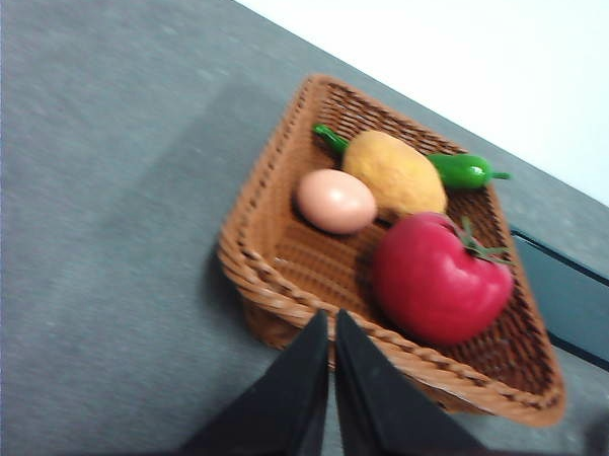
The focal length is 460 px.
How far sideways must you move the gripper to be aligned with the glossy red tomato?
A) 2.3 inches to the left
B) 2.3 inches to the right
B

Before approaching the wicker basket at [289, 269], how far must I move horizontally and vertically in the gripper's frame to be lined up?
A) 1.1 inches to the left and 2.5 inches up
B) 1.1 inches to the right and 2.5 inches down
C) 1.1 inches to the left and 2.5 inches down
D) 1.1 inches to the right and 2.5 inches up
C

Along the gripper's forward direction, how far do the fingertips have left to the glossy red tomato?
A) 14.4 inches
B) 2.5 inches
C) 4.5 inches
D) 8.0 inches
C

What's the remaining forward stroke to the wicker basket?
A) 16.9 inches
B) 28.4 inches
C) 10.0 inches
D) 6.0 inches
D

